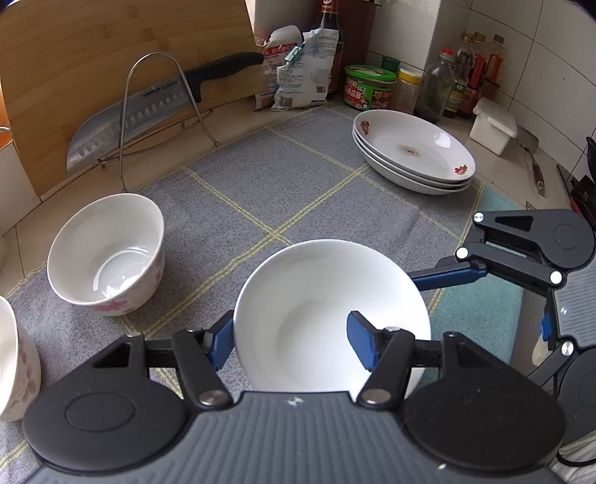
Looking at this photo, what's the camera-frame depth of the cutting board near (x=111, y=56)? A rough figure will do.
20 cm
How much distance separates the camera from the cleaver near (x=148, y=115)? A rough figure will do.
26 cm
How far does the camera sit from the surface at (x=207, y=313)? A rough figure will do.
20 cm
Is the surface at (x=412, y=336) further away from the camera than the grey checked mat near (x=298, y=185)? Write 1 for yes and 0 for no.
0
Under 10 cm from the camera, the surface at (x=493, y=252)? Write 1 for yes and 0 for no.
0
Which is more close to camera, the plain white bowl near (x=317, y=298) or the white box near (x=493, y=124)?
the plain white bowl
